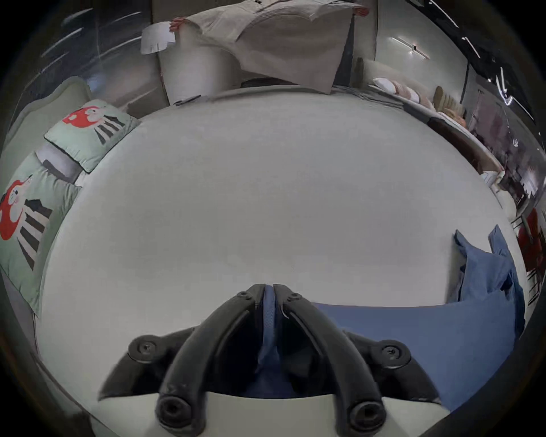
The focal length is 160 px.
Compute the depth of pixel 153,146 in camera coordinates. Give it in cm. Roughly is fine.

31

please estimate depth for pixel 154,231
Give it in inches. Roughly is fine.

6

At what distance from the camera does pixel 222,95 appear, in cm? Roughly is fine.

60

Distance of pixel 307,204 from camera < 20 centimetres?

Yep

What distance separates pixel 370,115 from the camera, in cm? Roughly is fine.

38

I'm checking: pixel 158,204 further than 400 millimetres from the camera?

Nope

